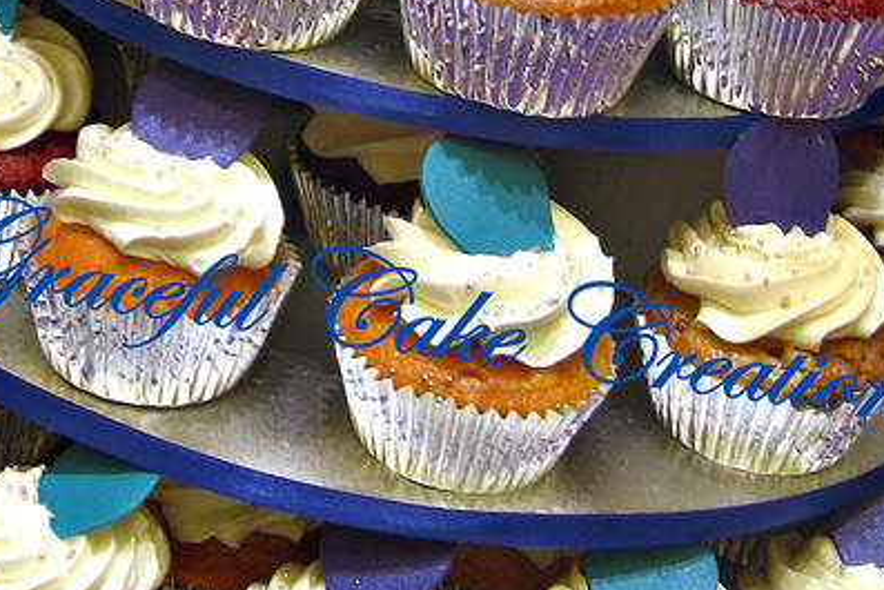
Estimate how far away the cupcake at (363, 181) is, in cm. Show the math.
Opposite edges: (290, 151), (426, 151)
Real span ≈ 3.8 cm
Span in pixels = 426 - 290 = 136 px
Focal length ≈ 2380 px
Distance from the camera = focal length · real span / span in pixels = 2380 · 3.8 / 136 = 66.5 cm
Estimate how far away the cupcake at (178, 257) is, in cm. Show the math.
Opposite edges: (137, 107), (137, 406)
Real span ≈ 7.1 cm
Span in pixels = 406 - 107 = 299 px
Distance from the camera = focal length · real span / span in pixels = 2380 · 7.1 / 299 = 56.5 cm
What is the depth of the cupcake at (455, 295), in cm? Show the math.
Opposite edges: (466, 142), (466, 493)
Real span ≈ 8.3 cm
Span in pixels = 493 - 142 = 351 px
Distance from the camera = focal length · real span / span in pixels = 2380 · 8.3 / 351 = 56.3 cm
